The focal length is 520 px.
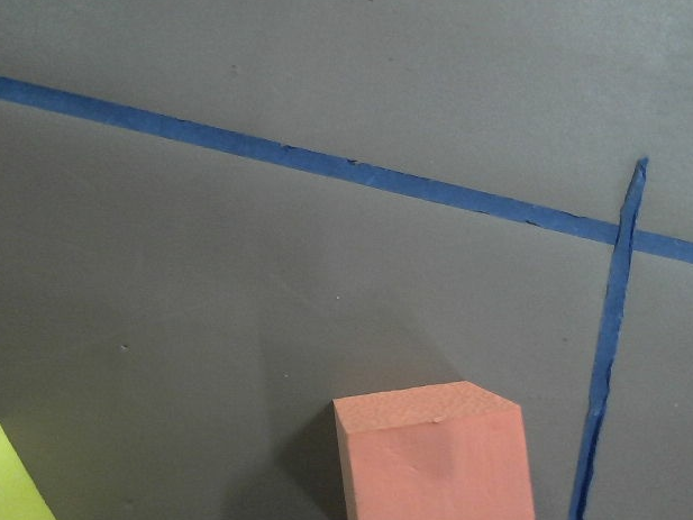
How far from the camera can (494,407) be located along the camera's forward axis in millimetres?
179

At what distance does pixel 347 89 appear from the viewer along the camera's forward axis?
0.239m

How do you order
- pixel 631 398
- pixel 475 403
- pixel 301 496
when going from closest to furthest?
pixel 475 403 < pixel 301 496 < pixel 631 398

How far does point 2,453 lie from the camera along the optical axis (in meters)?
0.204

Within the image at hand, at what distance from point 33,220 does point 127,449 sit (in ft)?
0.340

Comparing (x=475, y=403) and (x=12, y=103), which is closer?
(x=475, y=403)

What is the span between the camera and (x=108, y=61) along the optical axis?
22.8cm

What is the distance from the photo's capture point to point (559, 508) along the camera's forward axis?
23.4cm

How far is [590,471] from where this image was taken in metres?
0.237

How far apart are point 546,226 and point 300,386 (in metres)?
0.135

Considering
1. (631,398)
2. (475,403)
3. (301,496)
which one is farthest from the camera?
(631,398)

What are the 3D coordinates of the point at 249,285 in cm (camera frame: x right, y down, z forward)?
(-4.2, 1.1, 22.7)

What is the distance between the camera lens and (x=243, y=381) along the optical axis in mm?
223

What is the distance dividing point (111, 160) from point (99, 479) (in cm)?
13.3

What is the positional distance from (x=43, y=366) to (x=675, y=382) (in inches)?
11.12

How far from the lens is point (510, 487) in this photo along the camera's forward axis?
0.170m

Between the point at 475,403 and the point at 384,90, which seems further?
the point at 384,90

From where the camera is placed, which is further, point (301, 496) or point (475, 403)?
point (301, 496)

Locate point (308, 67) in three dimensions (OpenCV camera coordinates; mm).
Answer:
(-17, -87, 238)

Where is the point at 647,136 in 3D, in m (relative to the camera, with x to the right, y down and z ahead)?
(0.146, -0.060, 0.254)

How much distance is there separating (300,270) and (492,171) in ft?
0.329

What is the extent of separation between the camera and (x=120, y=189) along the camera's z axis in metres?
0.224

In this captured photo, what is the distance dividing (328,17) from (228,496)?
216 mm
